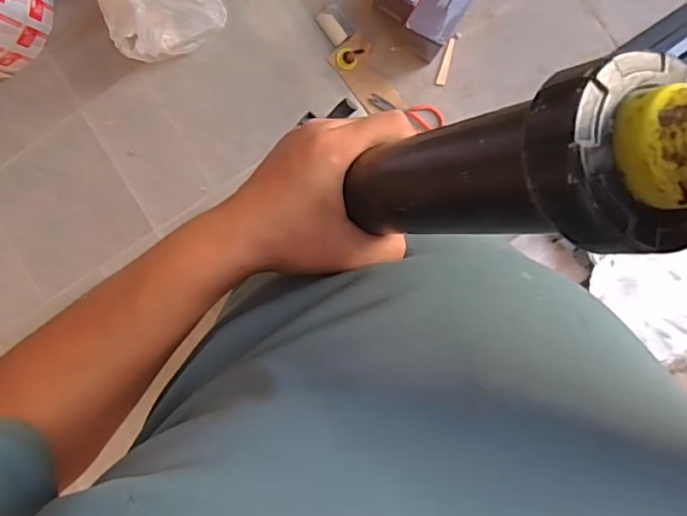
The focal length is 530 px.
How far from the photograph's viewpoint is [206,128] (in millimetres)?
1344

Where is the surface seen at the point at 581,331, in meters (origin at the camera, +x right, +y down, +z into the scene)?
(0.111, 0.033, 0.296)

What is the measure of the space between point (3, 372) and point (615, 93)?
35.0cm

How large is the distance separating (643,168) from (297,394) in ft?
0.450

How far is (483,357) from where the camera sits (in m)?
0.251

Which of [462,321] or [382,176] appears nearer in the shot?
[462,321]

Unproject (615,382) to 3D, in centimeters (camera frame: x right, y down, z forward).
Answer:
(11.4, 5.1, 27.3)

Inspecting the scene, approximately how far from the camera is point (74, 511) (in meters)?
0.180

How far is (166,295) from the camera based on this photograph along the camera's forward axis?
12.31 inches

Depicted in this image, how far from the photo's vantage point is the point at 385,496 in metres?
0.179

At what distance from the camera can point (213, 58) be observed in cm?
128.5

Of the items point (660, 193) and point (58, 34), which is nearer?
point (660, 193)

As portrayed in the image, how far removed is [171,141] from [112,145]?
0.177 meters

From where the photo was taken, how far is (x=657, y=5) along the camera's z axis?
4.529ft

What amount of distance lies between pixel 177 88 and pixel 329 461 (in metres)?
1.324

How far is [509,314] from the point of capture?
28.1 centimetres

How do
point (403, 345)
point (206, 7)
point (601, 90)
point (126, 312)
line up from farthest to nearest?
point (206, 7) → point (126, 312) → point (403, 345) → point (601, 90)

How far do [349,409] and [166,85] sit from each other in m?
1.315

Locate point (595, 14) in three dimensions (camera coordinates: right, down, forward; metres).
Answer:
(0.603, -0.602, 1.372)

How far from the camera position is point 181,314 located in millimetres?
320

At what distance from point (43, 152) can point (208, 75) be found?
533 millimetres

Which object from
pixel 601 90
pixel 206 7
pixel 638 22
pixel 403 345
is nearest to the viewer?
pixel 601 90
